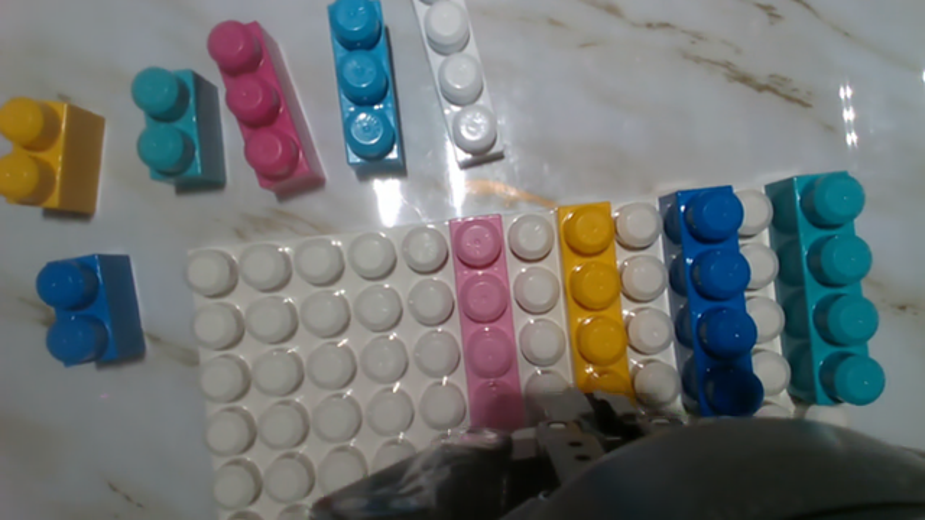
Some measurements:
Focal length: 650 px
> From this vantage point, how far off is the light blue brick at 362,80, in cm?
36.6cm
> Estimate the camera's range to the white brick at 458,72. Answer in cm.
38.6cm
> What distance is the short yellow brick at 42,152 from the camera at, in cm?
38.6cm
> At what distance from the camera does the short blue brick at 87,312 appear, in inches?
15.1in
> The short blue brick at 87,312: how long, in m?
0.063m
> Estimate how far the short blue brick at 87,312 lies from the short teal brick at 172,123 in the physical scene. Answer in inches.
4.8in
